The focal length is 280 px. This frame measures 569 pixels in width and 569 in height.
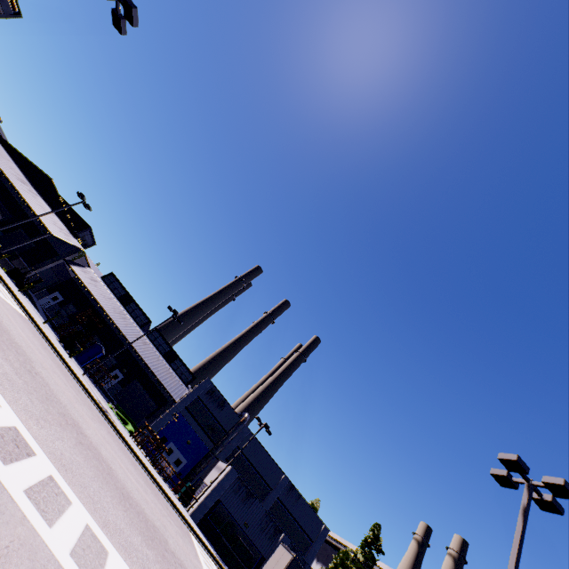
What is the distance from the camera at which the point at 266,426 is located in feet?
97.7

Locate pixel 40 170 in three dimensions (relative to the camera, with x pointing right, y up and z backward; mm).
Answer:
(-35090, 16426, -40906)

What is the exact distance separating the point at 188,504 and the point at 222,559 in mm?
5974

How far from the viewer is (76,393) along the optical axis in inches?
719

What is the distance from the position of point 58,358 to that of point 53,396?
40.3 feet

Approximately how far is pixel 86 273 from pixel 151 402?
67.9 feet

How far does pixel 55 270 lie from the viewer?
38656 millimetres

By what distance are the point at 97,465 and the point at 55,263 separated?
3617 centimetres

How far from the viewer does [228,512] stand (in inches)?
1041

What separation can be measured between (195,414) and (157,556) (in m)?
27.8

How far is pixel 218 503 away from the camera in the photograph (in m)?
26.4

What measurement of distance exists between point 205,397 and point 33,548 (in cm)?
3473

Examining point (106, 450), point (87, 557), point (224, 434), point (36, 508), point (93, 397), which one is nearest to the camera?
point (36, 508)

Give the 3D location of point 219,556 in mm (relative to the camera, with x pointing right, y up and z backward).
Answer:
(-5516, -22927, -24016)

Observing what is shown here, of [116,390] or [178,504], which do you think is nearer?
[178,504]

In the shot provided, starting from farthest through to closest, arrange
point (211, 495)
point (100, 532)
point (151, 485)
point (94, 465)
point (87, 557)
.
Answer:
point (211, 495) → point (151, 485) → point (94, 465) → point (100, 532) → point (87, 557)

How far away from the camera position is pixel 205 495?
26.2 m

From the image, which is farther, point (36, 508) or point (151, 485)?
point (151, 485)

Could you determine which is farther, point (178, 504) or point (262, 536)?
point (262, 536)

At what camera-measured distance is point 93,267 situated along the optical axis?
49625 mm

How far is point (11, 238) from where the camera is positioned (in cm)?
3631

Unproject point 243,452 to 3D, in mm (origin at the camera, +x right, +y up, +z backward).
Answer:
(-5240, -21243, -36062)

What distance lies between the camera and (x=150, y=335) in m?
46.7
